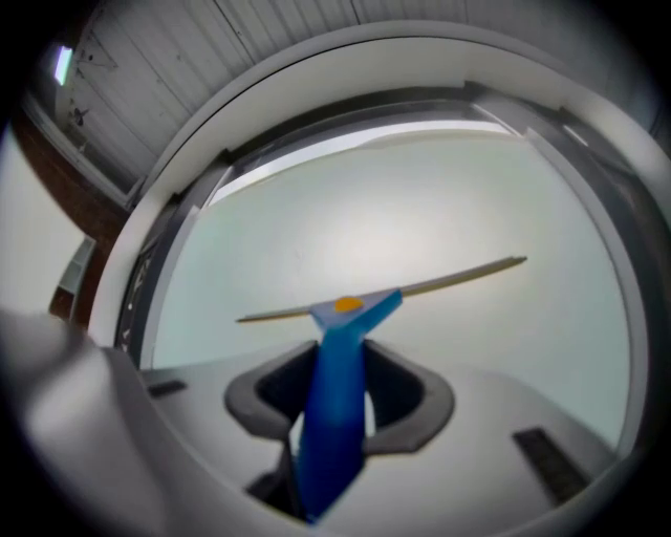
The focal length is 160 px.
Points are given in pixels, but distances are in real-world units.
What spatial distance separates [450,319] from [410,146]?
477mm

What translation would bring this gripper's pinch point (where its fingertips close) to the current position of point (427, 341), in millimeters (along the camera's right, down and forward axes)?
(132, 56, 86)

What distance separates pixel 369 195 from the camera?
1.120 feet

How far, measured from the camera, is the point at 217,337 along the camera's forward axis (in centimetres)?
30.3

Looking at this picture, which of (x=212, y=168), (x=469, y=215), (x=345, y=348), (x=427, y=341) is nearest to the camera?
(x=345, y=348)

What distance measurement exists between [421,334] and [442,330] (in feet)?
0.102

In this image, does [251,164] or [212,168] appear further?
[251,164]

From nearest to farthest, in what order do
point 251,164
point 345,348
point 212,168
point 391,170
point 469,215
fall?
point 345,348, point 469,215, point 391,170, point 212,168, point 251,164

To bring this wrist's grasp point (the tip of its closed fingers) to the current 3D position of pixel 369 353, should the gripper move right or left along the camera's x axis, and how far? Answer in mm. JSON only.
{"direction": "right", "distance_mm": 26}

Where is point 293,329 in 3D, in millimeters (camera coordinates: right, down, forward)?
(-80, 116, 260)

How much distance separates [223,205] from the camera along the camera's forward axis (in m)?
0.611

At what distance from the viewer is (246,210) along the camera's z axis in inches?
19.55

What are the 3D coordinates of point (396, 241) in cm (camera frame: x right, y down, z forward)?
(10.5, -4.0, 27.3)

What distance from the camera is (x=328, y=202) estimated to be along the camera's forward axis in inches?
14.61

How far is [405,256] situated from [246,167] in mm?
1286

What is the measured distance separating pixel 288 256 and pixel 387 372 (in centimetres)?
30.5

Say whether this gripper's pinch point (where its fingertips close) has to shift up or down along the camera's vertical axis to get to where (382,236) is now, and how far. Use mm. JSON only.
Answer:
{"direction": "up", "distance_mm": 104}

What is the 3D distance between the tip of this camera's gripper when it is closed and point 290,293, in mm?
206

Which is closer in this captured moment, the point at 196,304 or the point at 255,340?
the point at 255,340

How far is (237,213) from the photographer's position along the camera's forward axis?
1.695 feet

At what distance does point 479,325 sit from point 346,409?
0.738ft

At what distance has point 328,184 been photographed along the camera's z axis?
1.334ft

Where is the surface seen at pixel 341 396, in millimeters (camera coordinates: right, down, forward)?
(2, 78, 77)

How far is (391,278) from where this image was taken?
248 mm

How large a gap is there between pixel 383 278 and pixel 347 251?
0.086 meters

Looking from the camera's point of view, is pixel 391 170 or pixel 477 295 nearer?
pixel 477 295

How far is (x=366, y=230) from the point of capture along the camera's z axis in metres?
0.303
